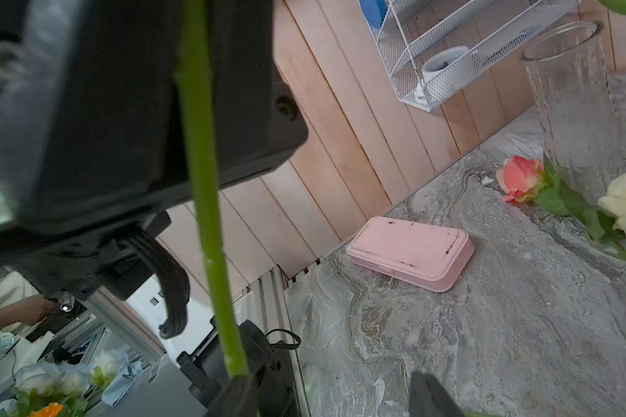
<question>Suppose the photo fades out column by column, beginning on the left. Is the pink case @ column 422, row 253 gone before the middle of the picture?
(A) no (B) yes</question>
<answer>(A)</answer>
<question>Measuring x from the photo's centre, increasing to the left, is the marble @ column 548, row 341's horizontal error negative or positive?
(A) negative (B) positive</question>
<answer>(A)</answer>
<question>To centre the pink case @ column 422, row 253 in the photo, should the pink case @ column 422, row 253 be slid right or left, as seen from the camera?
(A) left (B) right</question>
<answer>(A)</answer>
